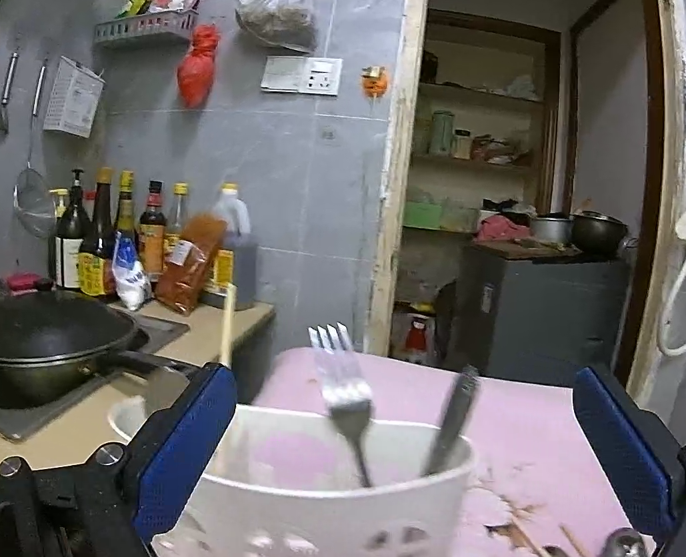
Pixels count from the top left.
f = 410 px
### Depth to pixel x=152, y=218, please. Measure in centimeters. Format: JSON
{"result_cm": 83.6}

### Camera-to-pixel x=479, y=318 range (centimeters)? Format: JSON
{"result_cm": 135.2}

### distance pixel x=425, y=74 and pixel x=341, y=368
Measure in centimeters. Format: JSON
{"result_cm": 207.4}

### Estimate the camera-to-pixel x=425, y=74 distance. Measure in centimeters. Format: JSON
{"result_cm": 192.8}

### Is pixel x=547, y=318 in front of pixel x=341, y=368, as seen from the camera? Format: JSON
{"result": false}

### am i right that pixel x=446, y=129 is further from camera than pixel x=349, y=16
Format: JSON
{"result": true}

